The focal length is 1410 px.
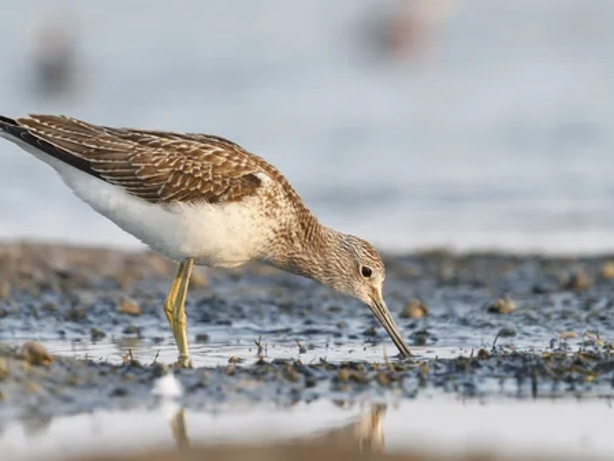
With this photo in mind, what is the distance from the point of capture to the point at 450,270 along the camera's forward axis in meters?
13.5

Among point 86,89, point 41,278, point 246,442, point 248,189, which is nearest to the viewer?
point 246,442

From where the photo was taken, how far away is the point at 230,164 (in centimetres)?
969

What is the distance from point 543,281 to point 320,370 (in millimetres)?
4874

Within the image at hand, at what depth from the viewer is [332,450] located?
681cm

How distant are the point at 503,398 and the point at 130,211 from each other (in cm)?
302

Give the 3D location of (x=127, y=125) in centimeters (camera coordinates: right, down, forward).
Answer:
(-281, -165, 2197)

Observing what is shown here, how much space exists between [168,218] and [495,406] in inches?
111

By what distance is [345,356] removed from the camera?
9.52 metres

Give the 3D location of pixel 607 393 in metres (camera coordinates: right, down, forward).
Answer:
(1.72, 0.93, 8.09)

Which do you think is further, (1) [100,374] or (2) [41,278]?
(2) [41,278]

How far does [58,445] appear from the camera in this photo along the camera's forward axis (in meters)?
6.79

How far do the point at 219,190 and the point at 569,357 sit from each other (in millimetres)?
2574

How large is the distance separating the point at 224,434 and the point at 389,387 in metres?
1.40

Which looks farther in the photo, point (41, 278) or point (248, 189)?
point (41, 278)

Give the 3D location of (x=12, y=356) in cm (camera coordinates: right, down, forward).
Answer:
(-171, 73, 813)

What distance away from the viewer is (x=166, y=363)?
30.0 feet

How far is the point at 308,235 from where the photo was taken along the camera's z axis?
33.7 feet

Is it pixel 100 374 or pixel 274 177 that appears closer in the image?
pixel 100 374

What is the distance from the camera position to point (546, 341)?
10.0 m

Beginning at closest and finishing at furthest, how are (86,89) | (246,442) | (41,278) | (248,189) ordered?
1. (246,442)
2. (248,189)
3. (41,278)
4. (86,89)

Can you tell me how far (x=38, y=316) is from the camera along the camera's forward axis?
36.2 ft

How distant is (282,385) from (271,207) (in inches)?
76.7
